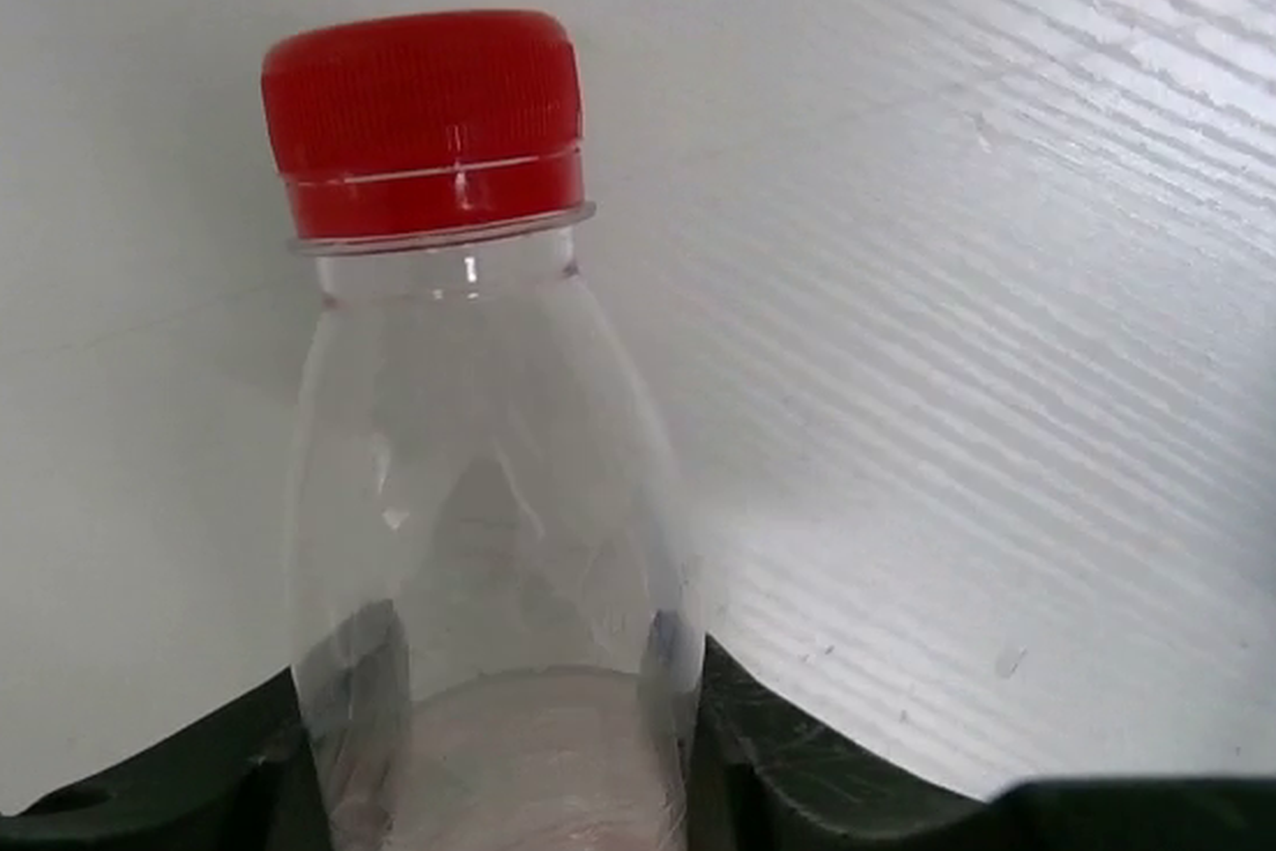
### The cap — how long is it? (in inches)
1.4

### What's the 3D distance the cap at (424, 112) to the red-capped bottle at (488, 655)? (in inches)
2.4

